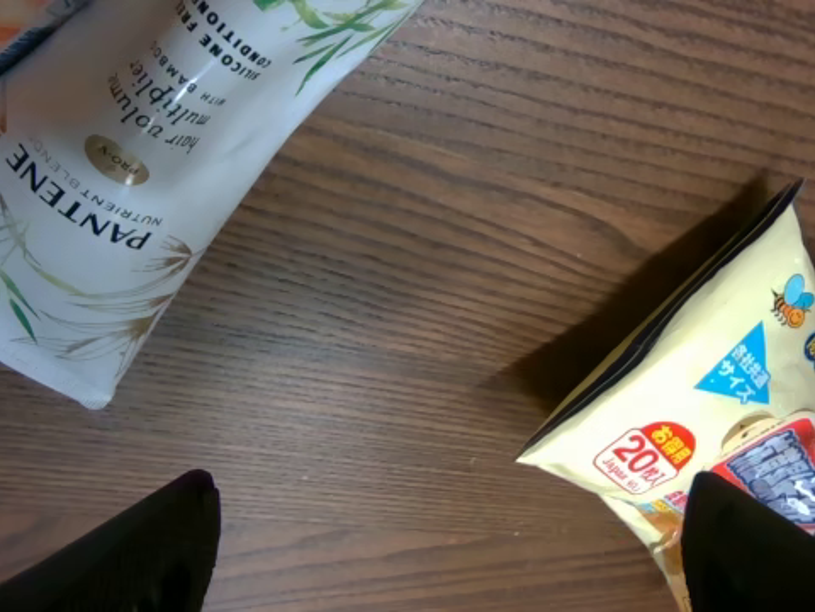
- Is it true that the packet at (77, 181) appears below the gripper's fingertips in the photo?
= nope
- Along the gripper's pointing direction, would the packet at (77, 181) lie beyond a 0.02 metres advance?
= yep
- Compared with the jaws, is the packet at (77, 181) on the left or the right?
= left
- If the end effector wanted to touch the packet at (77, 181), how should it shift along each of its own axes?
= left: 0.076 metres, up: 0.046 metres, forward: 0.043 metres
